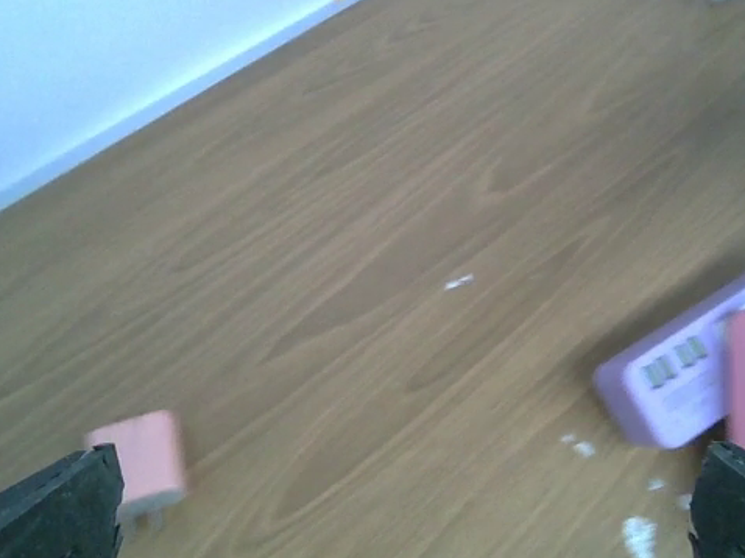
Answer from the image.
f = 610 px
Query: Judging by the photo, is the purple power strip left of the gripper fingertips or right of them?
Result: right
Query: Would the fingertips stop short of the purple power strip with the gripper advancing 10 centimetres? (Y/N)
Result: Y
